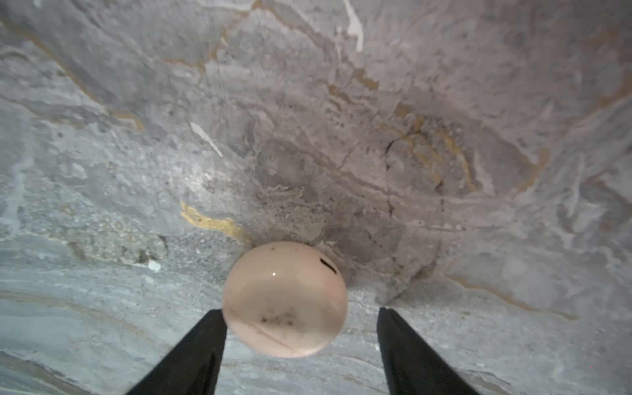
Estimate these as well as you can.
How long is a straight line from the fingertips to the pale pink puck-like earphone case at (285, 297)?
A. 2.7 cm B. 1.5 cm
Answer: A
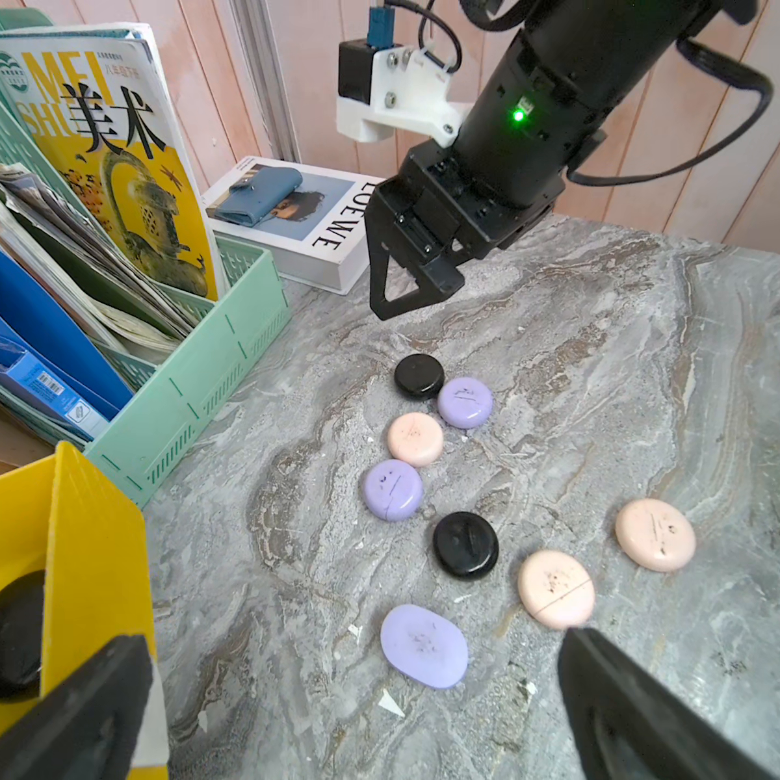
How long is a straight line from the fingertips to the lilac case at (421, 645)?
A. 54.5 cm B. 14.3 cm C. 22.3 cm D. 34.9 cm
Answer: C
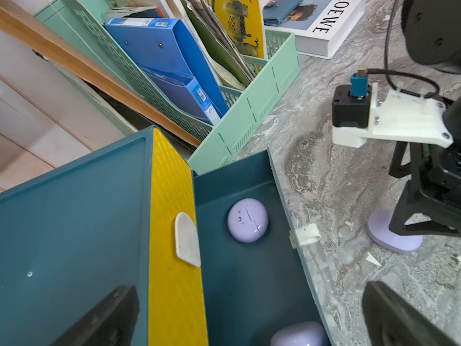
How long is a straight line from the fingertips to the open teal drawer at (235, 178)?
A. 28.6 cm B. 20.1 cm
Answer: B
